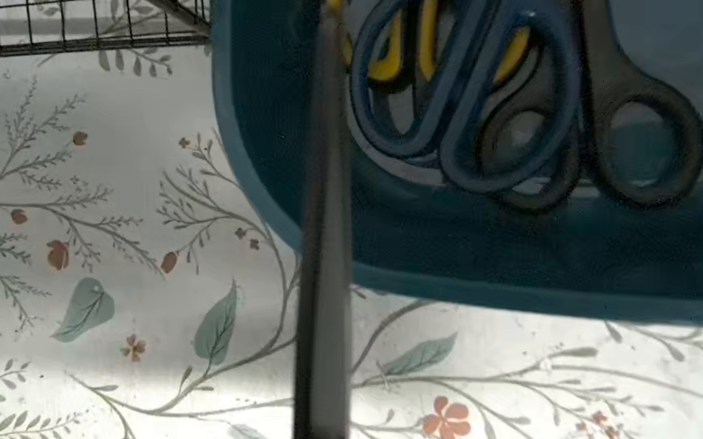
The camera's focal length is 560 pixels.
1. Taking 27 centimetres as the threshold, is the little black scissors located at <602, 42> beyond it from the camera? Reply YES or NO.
NO
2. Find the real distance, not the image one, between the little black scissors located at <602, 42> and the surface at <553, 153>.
around 3.5 centimetres
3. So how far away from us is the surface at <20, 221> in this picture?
around 23.5 centimetres
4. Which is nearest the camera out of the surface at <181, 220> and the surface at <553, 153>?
the surface at <553, 153>
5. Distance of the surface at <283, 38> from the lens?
around 16.3 centimetres
